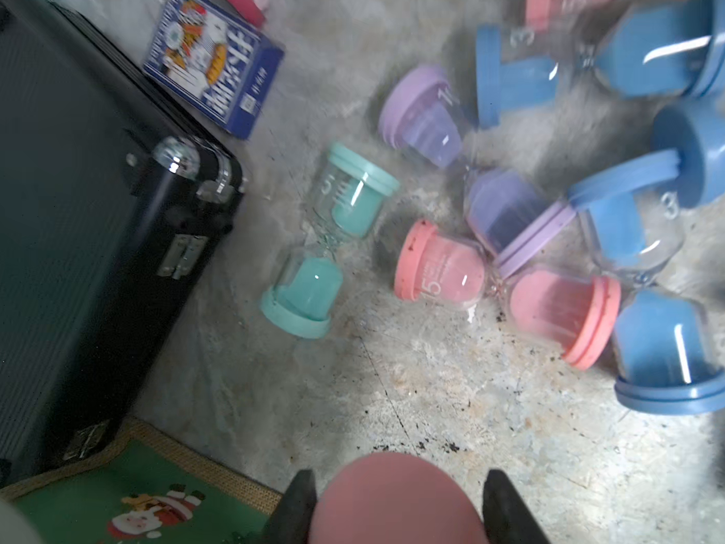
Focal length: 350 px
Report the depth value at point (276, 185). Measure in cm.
25.6 cm
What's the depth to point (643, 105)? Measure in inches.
6.6 in
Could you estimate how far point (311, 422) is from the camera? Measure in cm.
25.2 cm
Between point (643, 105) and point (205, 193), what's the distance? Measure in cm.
24.7 cm
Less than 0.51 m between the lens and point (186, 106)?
yes
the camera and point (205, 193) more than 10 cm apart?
yes
